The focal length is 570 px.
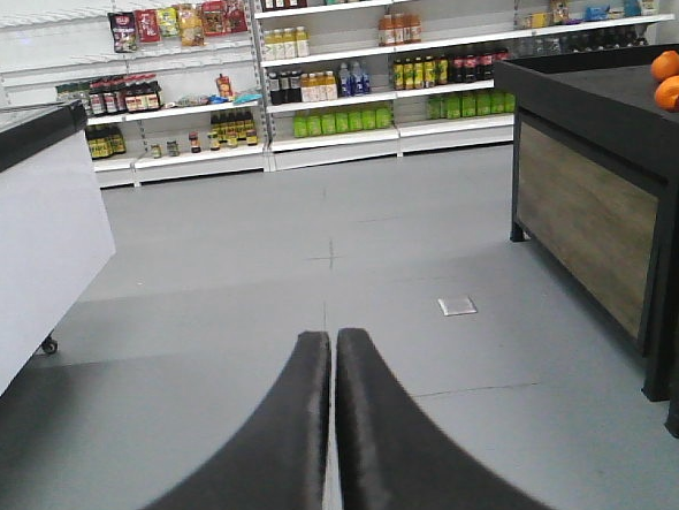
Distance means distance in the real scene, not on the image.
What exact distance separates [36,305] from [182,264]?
1184mm

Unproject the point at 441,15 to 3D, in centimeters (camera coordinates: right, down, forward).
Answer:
(69.3, -163.6, 385.0)

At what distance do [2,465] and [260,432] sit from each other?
1.734 metres

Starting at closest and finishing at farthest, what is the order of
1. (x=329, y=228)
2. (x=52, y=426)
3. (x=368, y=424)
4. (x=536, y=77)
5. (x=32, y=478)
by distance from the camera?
(x=368, y=424), (x=32, y=478), (x=52, y=426), (x=536, y=77), (x=329, y=228)

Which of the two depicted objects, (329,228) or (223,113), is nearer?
(329,228)

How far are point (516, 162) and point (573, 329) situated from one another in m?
0.770

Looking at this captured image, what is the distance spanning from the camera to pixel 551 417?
4.762ft

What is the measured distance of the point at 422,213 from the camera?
2.847 m

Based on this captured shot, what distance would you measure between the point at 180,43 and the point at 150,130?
0.651 metres

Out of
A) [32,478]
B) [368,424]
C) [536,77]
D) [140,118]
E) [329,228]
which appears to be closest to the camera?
[368,424]

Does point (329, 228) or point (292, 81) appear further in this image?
point (292, 81)

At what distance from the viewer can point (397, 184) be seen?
3.313 m

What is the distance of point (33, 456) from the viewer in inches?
59.54

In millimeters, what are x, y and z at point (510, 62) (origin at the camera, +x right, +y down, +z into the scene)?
(639, -722, 2130)

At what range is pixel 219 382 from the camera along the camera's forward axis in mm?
1720

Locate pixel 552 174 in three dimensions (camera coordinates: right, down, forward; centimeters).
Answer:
(71.2, -27.0, 191.6)

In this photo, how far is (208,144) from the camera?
397.9cm

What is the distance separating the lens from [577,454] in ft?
4.381

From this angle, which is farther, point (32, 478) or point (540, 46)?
point (540, 46)

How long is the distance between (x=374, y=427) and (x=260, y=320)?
1981 millimetres

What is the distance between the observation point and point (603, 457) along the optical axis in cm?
132.0

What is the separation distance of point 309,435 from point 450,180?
10.798 feet

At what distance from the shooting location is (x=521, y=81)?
1893 mm
